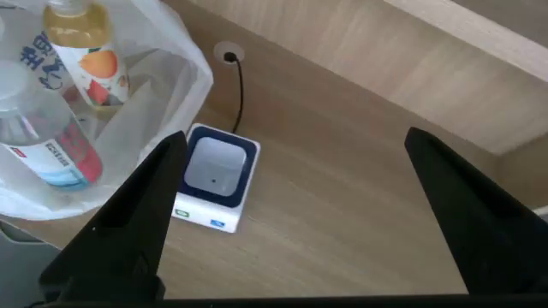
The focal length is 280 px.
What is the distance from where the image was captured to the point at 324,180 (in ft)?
1.596

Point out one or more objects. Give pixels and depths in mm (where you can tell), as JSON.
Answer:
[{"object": "scanner", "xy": [214, 174]}, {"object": "bag", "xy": [175, 73], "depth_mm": 460}]

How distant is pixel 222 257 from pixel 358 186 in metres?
0.267

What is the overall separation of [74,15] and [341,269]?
462mm

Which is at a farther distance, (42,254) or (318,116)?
(42,254)

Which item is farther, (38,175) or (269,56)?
(269,56)

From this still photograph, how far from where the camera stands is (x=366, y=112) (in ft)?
1.936

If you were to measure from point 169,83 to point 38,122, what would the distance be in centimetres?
22.6

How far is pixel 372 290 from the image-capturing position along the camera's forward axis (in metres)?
0.407

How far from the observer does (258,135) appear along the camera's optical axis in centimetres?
49.3

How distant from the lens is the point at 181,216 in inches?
14.78

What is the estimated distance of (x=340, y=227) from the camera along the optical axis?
44.8cm

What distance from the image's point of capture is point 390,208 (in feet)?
1.618

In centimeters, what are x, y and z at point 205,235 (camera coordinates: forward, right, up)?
(37.7, -9.1, -11.2)

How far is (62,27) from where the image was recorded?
0.976 ft

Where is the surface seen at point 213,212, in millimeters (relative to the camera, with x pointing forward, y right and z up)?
(377, -80, -81)

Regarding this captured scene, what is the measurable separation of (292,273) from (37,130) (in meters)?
0.333

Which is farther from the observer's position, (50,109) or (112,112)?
(112,112)
